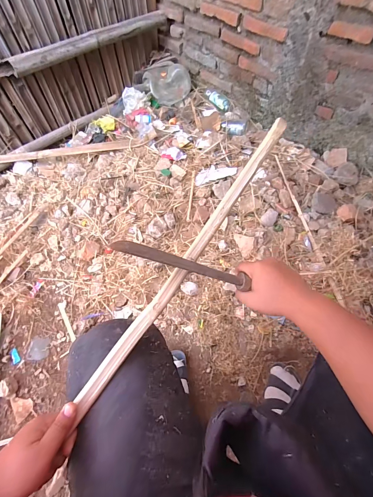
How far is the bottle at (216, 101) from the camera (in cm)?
129.4
